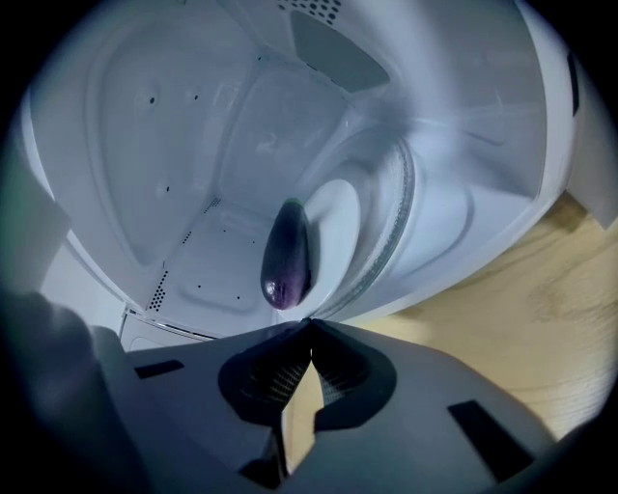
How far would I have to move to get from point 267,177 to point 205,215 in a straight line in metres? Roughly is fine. roughly 0.14 m
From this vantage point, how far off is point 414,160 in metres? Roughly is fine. roughly 0.08 m
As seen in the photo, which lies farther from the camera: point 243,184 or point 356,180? point 243,184
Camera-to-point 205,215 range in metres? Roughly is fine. roughly 0.24 m
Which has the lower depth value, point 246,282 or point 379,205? point 379,205
